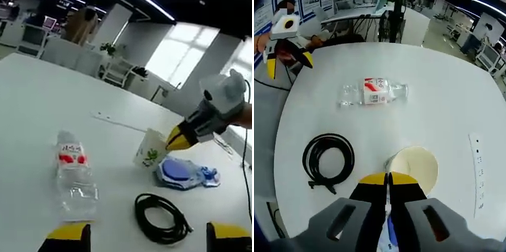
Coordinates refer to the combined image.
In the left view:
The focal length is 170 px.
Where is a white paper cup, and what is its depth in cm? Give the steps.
Pixel: (148, 150)
Edge pixels: (146, 166), (160, 133)
Size in the image = sqrt((160 - 146)**2 + (166 - 133)**2) = 36 px
Real size ~ 7.8 cm
Distance = focal length * real size / size in the image = 170 * 7.8 / 36 = 36.8 cm
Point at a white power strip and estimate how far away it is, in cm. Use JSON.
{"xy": [116, 122], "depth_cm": 58.6}
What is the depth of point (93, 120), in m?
0.498
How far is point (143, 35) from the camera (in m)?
4.765
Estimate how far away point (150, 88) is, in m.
3.518
